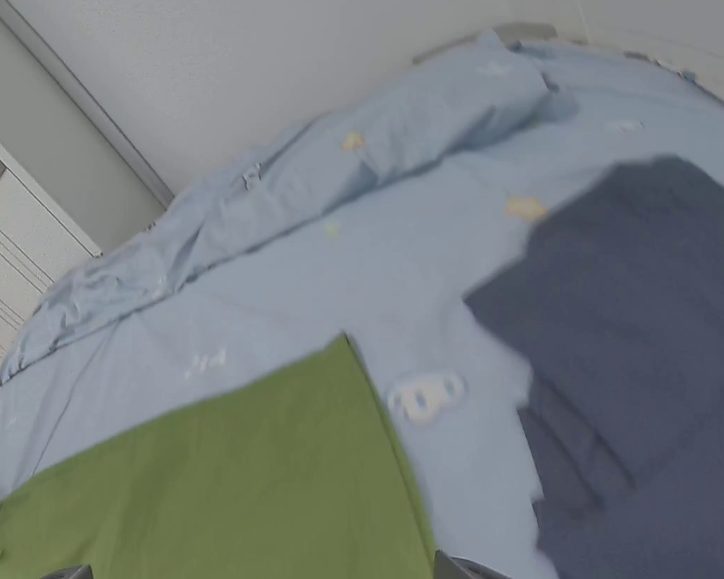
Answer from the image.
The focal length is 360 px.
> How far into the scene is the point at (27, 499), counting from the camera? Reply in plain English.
The photo places the point at (27, 499) at a depth of 25.0 centimetres.
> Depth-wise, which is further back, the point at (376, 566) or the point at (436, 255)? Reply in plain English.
Of the point at (376, 566) and the point at (436, 255), the one farther from the camera is the point at (436, 255).
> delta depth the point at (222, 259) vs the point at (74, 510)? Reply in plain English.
Relative to the camera, the point at (222, 259) is deeper than the point at (74, 510) by 30.0 centimetres.
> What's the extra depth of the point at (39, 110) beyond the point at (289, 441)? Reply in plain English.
The point at (39, 110) is farther from the camera than the point at (289, 441) by 78.5 centimetres.
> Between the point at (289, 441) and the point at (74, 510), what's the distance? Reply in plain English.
A string stretched from the point at (289, 441) to the point at (74, 510) would measure 23.4 centimetres.
